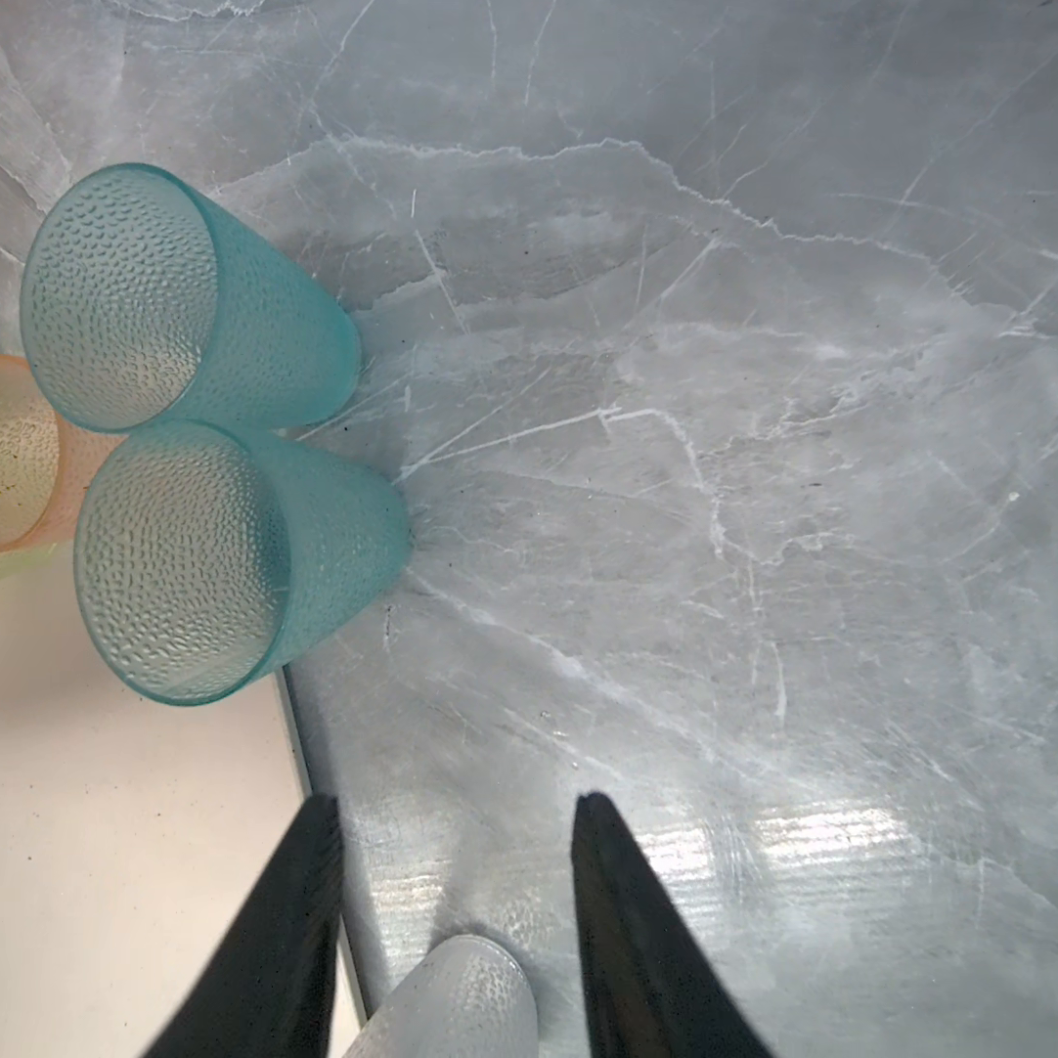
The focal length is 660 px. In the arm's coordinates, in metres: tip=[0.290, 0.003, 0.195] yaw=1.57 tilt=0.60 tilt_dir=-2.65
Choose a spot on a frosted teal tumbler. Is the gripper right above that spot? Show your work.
Frosted teal tumbler: at (173, 322)
Where the gripper would land: (599, 608)
Offset right in the image ≈ -0.114 m
Offset up in the image ≈ 0.094 m
Image right, in the arm's axes = (cos(yaw), sin(yaw)) = (cos(1.57), sin(1.57)) = (0.001, 1.000)
Image up, in the arm's axes = (-sin(yaw), cos(yaw)) = (-1.000, 0.001)
Move = offset right × image right + offset up × image up = -0.114 × (0.001, 1.000) + 0.094 × (-1.000, 0.001) = (-0.094, -0.114) m
New position = tip + move = (0.290, 0.003) + (-0.094, -0.114) = (0.196, -0.111) m
Length of the move = √((-0.094)² + (-0.114)²) = 0.148 m
Lined up (within 0.02 m)? 0.148 ≥ 0.02, so no
